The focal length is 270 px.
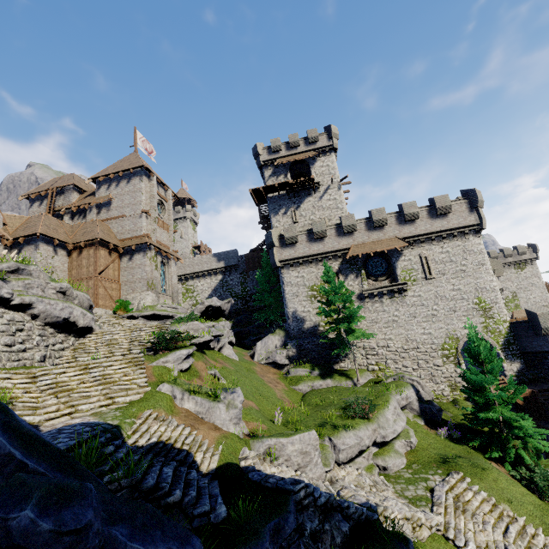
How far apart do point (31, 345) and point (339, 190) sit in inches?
1301

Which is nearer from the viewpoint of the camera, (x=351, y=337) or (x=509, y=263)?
(x=351, y=337)

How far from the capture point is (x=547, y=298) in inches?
2051

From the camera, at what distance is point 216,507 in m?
6.32

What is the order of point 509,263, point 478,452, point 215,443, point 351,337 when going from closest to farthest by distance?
point 215,443 < point 478,452 < point 351,337 < point 509,263

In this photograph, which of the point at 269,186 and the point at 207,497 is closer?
the point at 207,497

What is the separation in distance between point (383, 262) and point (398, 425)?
16280mm

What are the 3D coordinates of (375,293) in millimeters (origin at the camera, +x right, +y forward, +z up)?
(9667, 26328, -1851)

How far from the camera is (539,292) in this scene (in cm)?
5253

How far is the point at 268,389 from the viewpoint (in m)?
19.7

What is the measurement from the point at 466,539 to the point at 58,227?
35146 mm

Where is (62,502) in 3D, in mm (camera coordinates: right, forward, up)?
(-2648, 3424, -2841)

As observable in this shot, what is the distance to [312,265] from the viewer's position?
92.6ft

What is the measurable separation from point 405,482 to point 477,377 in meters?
7.84

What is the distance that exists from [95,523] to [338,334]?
2160cm

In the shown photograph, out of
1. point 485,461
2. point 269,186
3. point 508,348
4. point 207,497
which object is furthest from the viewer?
point 269,186

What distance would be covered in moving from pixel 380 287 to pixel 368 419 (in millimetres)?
13690

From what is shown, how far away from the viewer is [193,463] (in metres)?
8.54

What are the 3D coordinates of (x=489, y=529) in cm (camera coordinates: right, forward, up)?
(849, 1084, -1008)

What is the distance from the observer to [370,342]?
25.5 m

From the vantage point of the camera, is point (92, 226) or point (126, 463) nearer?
point (126, 463)

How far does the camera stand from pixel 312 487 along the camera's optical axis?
7.46m

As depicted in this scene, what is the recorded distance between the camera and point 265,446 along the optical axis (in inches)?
431
